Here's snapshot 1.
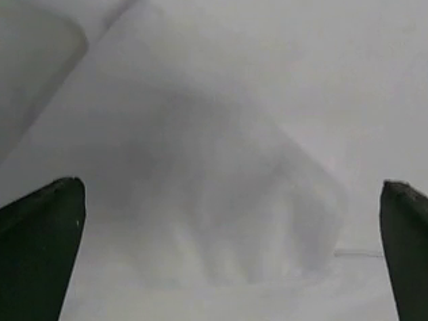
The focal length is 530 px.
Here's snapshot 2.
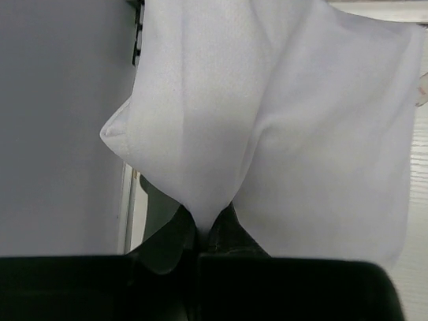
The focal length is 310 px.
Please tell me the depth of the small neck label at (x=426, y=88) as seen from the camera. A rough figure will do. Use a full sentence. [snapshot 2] The small neck label at (x=426, y=88) is at a depth of 27 cm.
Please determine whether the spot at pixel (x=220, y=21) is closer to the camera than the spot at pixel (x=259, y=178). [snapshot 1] yes
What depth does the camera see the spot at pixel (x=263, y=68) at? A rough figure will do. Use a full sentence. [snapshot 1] The image puts the spot at pixel (x=263, y=68) at a depth of 24 cm.
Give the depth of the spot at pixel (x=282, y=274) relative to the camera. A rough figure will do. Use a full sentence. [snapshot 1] From the lens, the spot at pixel (x=282, y=274) is about 29 cm away.
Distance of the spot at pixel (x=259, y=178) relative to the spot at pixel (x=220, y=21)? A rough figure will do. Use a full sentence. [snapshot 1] As the crow flies, the spot at pixel (x=220, y=21) to the spot at pixel (x=259, y=178) is 8 cm.
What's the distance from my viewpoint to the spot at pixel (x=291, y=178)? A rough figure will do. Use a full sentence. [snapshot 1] Along the camera's viewing axis, the spot at pixel (x=291, y=178) is 27 cm out.
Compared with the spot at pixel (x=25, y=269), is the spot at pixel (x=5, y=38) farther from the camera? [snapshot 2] yes
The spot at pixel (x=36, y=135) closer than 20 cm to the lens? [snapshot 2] no
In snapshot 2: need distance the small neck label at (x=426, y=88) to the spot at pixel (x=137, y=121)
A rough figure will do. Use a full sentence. The direct distance between the small neck label at (x=426, y=88) and the spot at pixel (x=137, y=121) works out to 26 cm.
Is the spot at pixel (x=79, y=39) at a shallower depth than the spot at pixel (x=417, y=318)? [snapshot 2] no
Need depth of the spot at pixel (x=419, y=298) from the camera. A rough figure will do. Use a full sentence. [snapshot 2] The range from the camera to the spot at pixel (x=419, y=298) is 26 cm.
